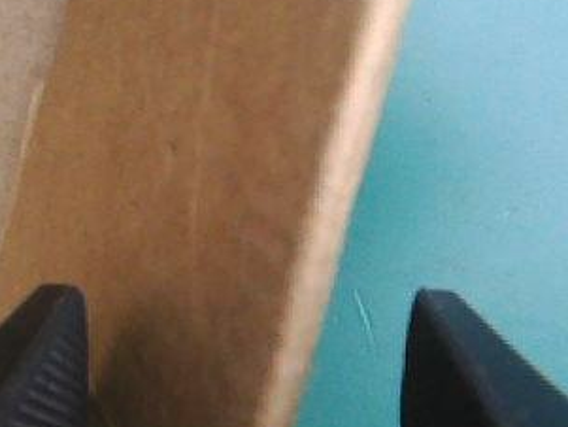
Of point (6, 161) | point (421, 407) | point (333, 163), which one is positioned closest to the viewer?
point (333, 163)

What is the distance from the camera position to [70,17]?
0.538 feet

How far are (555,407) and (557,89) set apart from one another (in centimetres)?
10.3

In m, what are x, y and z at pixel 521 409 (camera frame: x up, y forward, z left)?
(-0.018, 0.093, -0.022)

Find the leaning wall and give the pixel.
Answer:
[257, 135]

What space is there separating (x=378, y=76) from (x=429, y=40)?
9.9cm

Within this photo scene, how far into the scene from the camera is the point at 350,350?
0.643ft

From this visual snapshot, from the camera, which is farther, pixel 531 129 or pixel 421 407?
pixel 531 129

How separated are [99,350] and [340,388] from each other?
0.079m

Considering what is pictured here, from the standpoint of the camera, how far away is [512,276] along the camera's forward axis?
19.3cm

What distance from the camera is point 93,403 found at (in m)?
0.129

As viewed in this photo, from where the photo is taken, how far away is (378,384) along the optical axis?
0.198 m

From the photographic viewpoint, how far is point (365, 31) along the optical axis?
0.274ft

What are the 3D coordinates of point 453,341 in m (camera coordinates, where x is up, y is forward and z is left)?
(-0.014, 0.106, -0.019)

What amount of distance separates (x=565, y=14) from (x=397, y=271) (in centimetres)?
6.0

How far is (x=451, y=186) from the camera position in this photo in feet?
0.616

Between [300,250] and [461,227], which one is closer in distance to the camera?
[300,250]

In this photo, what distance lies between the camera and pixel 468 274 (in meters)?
0.193
